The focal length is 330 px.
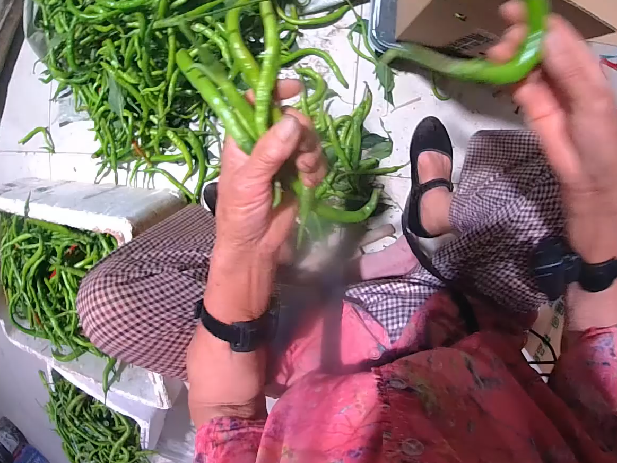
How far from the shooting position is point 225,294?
27.8cm

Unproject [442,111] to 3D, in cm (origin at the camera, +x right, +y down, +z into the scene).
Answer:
(27.6, -24.2, 59.4)

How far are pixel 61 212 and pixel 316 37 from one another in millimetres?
585

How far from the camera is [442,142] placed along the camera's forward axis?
58.5 cm

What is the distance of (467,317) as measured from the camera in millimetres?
336

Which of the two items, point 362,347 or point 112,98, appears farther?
point 112,98

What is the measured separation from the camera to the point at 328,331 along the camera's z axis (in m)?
0.375

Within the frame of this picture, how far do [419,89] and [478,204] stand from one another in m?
0.297

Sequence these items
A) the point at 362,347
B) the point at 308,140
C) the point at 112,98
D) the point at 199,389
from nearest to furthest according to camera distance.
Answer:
the point at 308,140, the point at 199,389, the point at 362,347, the point at 112,98

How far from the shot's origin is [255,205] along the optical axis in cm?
23.4

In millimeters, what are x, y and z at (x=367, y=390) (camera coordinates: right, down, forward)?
(50, 139, 257)

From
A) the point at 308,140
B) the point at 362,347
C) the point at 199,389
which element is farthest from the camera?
the point at 362,347

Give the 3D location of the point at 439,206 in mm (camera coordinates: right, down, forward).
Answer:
(231, -41, 544)

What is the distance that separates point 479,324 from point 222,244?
293 millimetres

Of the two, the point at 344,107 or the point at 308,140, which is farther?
the point at 344,107

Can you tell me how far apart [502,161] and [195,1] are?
531 mm

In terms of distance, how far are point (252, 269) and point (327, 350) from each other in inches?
6.11

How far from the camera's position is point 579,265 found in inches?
8.48

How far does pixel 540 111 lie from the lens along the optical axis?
0.185 metres

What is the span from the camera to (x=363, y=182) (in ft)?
2.108

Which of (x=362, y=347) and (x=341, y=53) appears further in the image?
(x=341, y=53)

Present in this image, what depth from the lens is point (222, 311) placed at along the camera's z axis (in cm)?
28.2

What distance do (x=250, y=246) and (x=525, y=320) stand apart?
1.219 feet
